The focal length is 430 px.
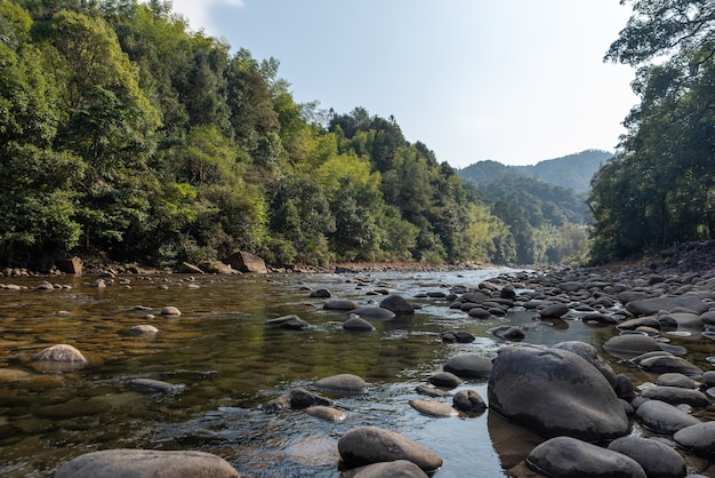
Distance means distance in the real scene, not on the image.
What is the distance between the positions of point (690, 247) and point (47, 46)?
3559 cm

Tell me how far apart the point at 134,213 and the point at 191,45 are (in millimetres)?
33977

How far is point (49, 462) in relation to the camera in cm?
212

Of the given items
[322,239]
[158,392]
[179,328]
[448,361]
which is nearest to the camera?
[158,392]

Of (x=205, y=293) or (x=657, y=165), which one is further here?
(x=657, y=165)

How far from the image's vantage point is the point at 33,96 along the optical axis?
47.0 feet

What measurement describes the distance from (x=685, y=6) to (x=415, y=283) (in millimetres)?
15771

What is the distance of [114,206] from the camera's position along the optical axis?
17609mm

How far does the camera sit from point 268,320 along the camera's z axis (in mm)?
6926

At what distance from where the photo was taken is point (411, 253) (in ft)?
184

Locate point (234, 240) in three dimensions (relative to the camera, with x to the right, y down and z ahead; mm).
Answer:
(-7086, 99, 24703)

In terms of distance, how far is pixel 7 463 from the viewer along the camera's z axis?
2.10m

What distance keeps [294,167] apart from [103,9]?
22160mm

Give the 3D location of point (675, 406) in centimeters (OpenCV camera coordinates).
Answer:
(246, 129, 331)

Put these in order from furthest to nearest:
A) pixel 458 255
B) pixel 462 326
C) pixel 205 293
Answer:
pixel 458 255, pixel 205 293, pixel 462 326

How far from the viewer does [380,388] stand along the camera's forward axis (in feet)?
12.2

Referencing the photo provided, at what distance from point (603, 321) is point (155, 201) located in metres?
18.8

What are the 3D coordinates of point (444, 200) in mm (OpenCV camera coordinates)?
(15170, -6643, 74312)

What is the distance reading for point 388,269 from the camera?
39.2m

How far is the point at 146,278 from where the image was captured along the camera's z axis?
14977 mm

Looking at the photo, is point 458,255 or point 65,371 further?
point 458,255

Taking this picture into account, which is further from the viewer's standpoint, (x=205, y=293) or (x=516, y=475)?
(x=205, y=293)

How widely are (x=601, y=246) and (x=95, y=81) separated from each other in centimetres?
3787
